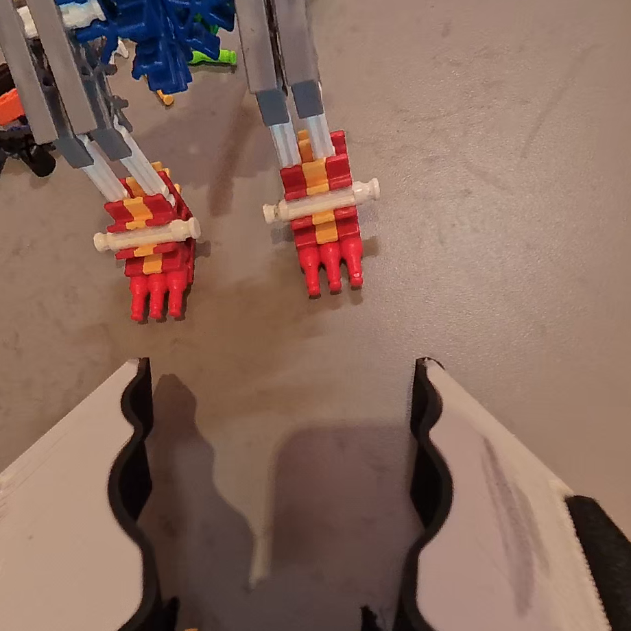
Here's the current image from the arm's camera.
**Question:** So how far away from us is point <54, 396> in this picture?
A) 11 cm
B) 17 cm
**Answer:** B

**Question:** So how far away from us is the table located at <626, 265> in this picture?
A) 16 cm
B) 25 cm
**Answer:** A

**Question:** So how far away from us is point <534, 564> in this picture?
A) 15 cm
B) 7 cm
**Answer:** B

**Question:** So how far away from us is point <90, 55> in this picture?
A) 14 cm
B) 25 cm
**Answer:** A

